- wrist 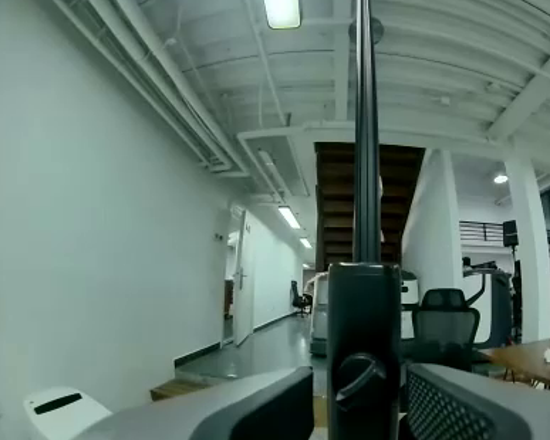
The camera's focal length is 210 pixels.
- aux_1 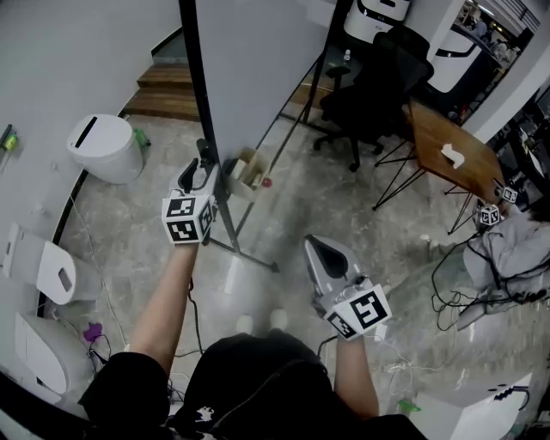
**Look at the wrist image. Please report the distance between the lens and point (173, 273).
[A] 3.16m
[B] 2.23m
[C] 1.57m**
B

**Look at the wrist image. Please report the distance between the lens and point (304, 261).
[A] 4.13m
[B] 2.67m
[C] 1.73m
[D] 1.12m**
A

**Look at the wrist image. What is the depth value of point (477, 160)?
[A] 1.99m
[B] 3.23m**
A

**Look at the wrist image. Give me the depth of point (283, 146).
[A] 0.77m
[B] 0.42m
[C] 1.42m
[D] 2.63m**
D

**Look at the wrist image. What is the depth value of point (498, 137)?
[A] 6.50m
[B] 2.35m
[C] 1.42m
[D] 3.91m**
C

